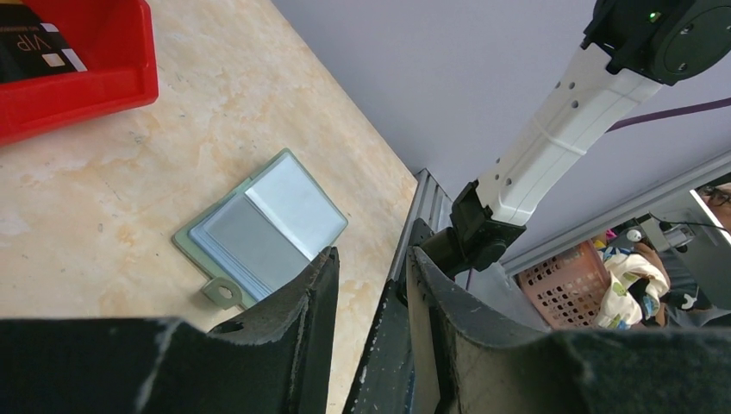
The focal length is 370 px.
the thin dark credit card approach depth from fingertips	15.1 centimetres
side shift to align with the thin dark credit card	22.0 centimetres left
